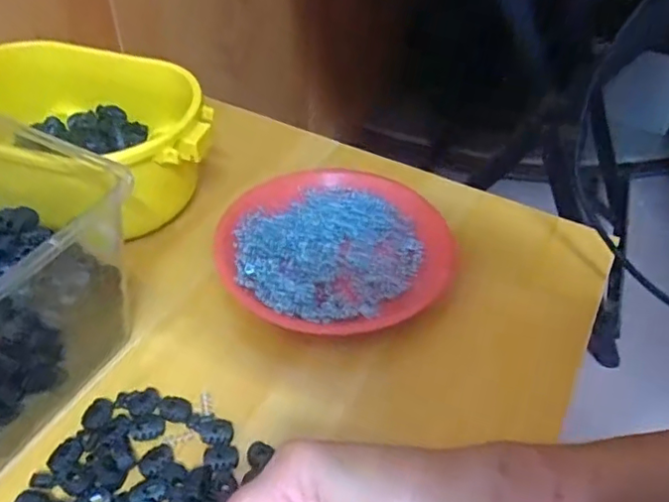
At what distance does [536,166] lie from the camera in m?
1.436

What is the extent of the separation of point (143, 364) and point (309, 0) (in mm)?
731

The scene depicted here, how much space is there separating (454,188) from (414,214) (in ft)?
0.246

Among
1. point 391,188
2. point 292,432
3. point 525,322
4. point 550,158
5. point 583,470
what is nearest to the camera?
point 583,470

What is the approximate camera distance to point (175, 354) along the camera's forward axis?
0.435 m

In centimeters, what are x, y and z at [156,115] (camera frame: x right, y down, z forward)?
(-17.4, -13.3, 58.0)

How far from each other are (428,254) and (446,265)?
18 mm

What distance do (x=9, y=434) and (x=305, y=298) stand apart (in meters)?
0.214

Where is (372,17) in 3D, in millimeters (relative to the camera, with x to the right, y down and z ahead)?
(60, -364, 923)

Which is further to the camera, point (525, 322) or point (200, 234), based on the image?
point (200, 234)

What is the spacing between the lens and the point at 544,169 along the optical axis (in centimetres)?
142.9

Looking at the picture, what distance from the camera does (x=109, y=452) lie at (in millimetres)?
375

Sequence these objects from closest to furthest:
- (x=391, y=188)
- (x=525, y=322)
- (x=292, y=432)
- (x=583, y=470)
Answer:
(x=583, y=470) → (x=292, y=432) → (x=525, y=322) → (x=391, y=188)

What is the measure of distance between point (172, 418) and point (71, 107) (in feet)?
1.160

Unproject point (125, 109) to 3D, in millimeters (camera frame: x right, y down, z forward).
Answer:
(-206, -139, 585)

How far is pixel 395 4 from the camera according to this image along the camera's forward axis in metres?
0.858

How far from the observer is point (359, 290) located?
1.575 feet

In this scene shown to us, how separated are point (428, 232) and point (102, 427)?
30.0 centimetres

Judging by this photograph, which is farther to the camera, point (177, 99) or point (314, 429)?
point (177, 99)

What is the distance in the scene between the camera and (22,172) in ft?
1.490

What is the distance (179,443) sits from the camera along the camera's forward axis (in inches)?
15.18

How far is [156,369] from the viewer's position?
0.428m

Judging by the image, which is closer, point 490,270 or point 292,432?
point 292,432
